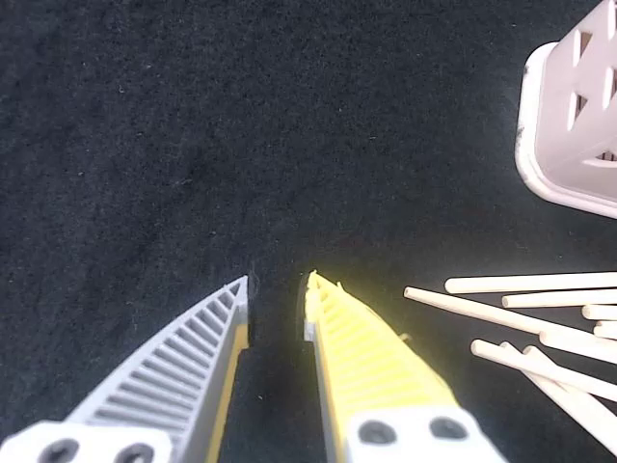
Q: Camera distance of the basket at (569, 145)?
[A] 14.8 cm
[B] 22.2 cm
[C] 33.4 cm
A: A
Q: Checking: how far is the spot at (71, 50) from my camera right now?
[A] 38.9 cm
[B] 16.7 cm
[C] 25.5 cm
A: B
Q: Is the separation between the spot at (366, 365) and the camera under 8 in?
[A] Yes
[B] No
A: A
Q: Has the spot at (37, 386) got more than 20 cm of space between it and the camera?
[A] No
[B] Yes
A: A
